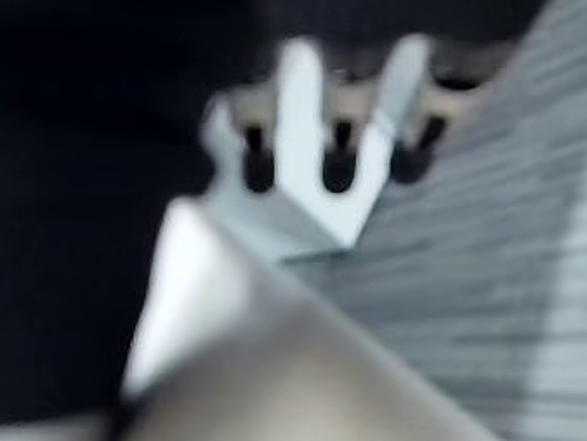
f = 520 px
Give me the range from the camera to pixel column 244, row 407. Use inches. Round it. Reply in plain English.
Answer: The estimated depth of pixel column 244, row 407 from the camera is 4 in.
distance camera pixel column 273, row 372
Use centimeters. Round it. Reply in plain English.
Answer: The camera sees pixel column 273, row 372 at a depth of 10 cm.
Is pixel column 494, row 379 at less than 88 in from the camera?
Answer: yes
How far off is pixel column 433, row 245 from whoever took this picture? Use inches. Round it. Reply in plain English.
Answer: From where the picture was taken, pixel column 433, row 245 is about 54 in away.
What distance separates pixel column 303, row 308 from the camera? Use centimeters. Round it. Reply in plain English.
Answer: In camera coordinates, pixel column 303, row 308 has a depth of 12 cm.
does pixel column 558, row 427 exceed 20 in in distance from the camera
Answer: yes
